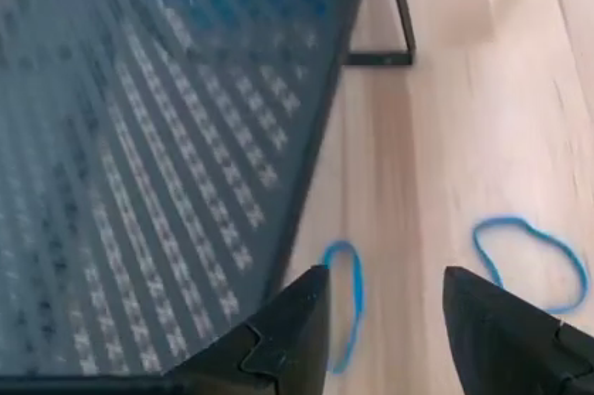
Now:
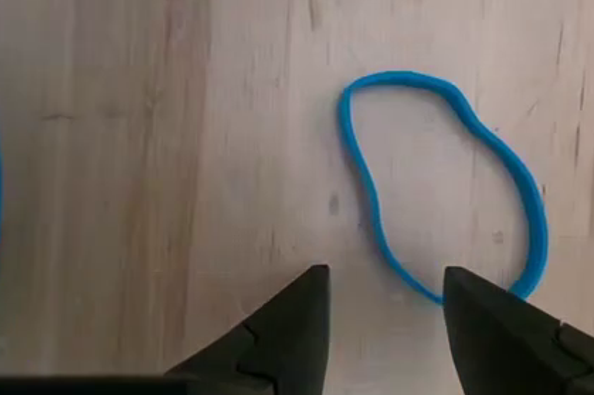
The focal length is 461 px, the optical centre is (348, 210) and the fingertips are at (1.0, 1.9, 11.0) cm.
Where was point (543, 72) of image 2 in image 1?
[570, 201]
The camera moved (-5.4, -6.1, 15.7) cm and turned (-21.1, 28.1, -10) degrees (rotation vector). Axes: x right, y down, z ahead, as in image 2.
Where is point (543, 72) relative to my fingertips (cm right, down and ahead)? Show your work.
Same point in image 1: (570, 201)
Lens distortion: small
Without the rotation = (570, 201) rotated by (21.1, -28.1, 10) degrees = (346, 49)
Disparity in x = 346 - 543 = -197 px
Pixels from centre = 346 - 348 = -2 px
Depth = (focal length * move right - pixels from centre * move ahead) / disparity = (461 * (-5.4) - (-2) * 15.7) / (-197) = (-2489.4 - (-31.4)) / (-197) = -2458 / (-197) = 12.5 cm
Right of the camera = (x - centre x) * depth / focal length = (543 - 348) * 12.5 / 461 = 5.3 cm
Down from the camera = (y - centre y) * depth / focal length = (72 - 210) * 12.5 / 461 = -3.7 cm
Offset = (right, down, depth) - fingertips = (5.3, -3.7, 12.5) - (1.0, 1.9, 11.0) = (4.3, -5.6, 1.5) cm
Between the fingers? no
